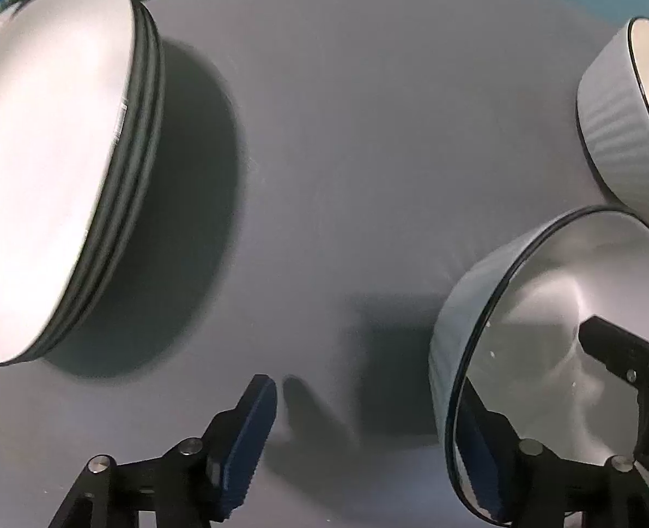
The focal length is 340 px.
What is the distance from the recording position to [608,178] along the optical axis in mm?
112

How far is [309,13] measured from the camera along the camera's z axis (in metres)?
0.119

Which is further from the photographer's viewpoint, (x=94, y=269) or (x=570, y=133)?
(x=570, y=133)

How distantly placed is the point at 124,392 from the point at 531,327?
17.9 cm

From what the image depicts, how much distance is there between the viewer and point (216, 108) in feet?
0.391

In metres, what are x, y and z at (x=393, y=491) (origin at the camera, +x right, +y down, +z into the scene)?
(0.029, 0.103, 0.123)

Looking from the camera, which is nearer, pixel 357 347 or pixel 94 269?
pixel 94 269

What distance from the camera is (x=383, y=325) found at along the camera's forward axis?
0.122m

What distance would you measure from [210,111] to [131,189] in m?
0.052

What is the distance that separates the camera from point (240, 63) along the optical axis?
11.9cm

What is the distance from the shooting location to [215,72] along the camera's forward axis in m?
0.119

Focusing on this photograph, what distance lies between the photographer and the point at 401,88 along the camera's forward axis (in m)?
0.120

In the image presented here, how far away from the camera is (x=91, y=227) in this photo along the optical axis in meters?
0.073

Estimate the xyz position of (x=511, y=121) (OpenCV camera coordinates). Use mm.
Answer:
(80, -65, 121)

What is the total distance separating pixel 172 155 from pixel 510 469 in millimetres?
151

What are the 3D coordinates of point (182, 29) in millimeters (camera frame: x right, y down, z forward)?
(-68, -110, 117)

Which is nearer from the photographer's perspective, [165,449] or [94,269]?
[94,269]

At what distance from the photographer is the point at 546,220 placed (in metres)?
0.121

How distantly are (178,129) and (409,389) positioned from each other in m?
0.140

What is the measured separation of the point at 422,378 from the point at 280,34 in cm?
15.6

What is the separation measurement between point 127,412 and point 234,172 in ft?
0.378
